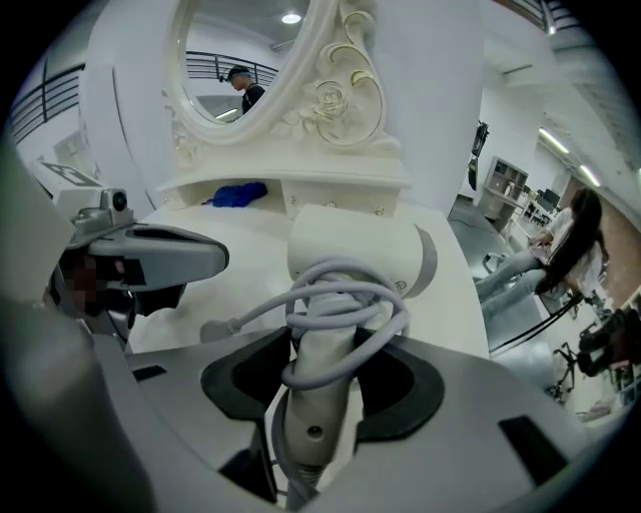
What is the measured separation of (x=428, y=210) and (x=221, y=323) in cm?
39.9

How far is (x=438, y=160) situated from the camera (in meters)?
0.22

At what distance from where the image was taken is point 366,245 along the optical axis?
0.360ft

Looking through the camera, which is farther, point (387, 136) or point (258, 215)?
point (258, 215)

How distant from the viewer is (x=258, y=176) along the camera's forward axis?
204 mm

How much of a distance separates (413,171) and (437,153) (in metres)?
0.06

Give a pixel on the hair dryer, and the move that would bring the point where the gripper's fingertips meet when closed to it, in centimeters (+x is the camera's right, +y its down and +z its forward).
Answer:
[356,250], offset (3.1, -5.6, 0.4)

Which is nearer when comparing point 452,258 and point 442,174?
point 452,258

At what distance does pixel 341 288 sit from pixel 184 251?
0.11 meters

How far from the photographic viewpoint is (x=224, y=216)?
297 millimetres

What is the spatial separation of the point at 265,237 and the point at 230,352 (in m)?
0.19

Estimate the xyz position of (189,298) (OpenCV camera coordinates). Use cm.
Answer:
(-17.0, 5.5, 15.3)

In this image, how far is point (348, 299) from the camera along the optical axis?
97 mm

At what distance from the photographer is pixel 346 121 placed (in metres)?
0.21

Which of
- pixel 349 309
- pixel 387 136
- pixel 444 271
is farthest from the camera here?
pixel 387 136

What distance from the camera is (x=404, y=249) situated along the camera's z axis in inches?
4.34

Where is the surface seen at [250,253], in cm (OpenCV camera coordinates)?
(-10.5, -0.2, 20.7)

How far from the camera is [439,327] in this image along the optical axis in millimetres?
123

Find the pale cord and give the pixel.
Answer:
(341, 300)
